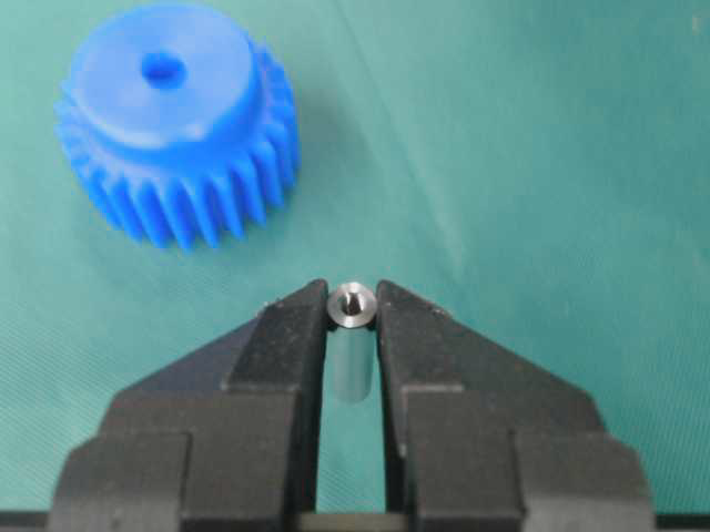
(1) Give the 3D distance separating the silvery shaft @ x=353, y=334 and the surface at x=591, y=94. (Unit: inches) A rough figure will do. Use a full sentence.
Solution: The estimated distance from the surface at x=591, y=94 to the silvery shaft @ x=353, y=334 is 7 in.
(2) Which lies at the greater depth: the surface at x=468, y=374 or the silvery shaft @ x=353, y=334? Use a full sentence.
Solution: Of the surface at x=468, y=374 and the silvery shaft @ x=353, y=334, the one with the larger depth is the silvery shaft @ x=353, y=334.
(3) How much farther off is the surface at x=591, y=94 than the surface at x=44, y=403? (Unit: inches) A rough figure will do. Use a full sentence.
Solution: Measured from the camera, the surface at x=591, y=94 sits behind the surface at x=44, y=403 by 2 in.
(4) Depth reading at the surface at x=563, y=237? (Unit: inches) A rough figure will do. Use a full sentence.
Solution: The distance from the camera to the surface at x=563, y=237 comes out to 10 in.
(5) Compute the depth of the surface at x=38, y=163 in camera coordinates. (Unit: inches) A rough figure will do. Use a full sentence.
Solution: From the lens, the surface at x=38, y=163 is about 11 in away.
